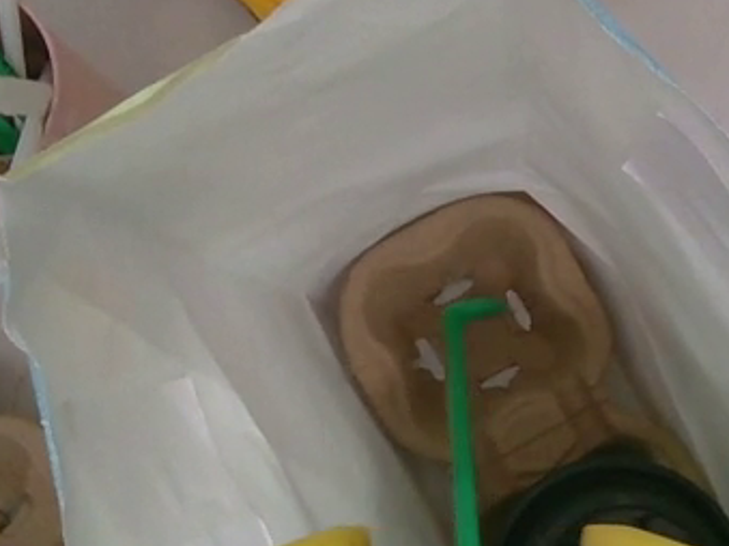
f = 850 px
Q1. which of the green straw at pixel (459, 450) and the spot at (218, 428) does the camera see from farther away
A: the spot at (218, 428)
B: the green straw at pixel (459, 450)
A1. B

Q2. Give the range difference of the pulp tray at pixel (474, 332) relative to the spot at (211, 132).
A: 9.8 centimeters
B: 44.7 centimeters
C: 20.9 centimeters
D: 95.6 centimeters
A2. C

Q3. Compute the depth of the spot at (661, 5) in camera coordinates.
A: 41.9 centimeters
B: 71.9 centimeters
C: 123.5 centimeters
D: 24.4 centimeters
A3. A

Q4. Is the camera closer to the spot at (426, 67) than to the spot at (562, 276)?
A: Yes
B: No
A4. A

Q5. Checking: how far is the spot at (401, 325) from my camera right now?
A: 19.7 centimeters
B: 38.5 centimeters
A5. B

